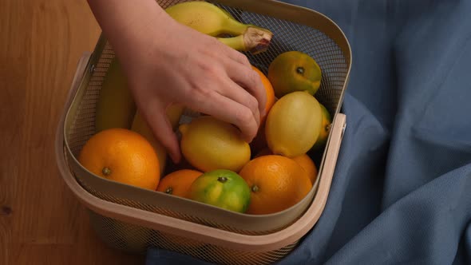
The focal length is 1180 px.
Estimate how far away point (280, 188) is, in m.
0.968
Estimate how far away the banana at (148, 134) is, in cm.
100.7
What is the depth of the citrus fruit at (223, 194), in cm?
93.6
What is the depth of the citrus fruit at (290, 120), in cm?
99.4
